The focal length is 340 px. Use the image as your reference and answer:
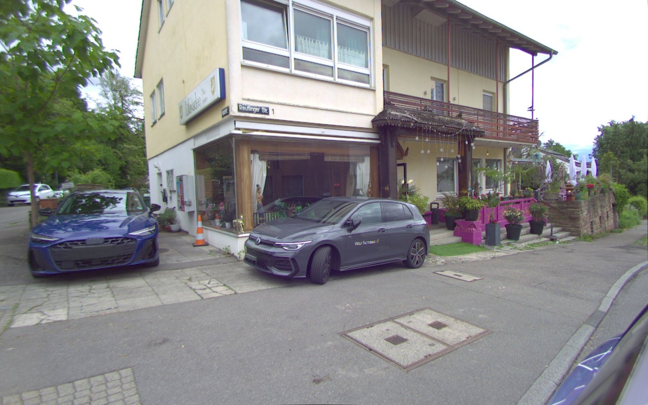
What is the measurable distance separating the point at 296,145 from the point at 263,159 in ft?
3.04

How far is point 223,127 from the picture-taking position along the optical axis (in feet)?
25.0

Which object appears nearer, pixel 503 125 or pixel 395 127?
pixel 395 127

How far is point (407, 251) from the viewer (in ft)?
22.9

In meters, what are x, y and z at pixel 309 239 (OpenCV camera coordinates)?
(-0.16, 0.63, 5.44)

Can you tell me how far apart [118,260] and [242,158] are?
3103 millimetres

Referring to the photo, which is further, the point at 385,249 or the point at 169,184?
the point at 169,184

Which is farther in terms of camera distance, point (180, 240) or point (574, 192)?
point (574, 192)

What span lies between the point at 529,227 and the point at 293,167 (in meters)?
9.79

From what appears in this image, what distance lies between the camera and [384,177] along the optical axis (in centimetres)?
946

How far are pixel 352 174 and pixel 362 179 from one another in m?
0.94

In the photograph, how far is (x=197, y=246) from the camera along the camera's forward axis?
8.43m

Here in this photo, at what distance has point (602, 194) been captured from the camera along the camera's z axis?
1818 cm

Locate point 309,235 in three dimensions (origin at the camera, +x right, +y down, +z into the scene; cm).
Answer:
(-16, 57, 545)

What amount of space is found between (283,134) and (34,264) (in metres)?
4.98

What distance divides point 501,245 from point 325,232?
26.7 ft

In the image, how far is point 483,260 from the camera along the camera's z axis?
8.38 m

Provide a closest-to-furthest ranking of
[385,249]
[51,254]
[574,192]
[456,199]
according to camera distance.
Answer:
[51,254] → [385,249] → [456,199] → [574,192]

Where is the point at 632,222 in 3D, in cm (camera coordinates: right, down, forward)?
(2496, 181, 2668)

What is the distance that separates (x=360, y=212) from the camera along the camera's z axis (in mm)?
7594

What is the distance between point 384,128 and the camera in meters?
9.30

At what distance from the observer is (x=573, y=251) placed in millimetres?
10307

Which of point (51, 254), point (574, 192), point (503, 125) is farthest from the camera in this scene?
point (574, 192)
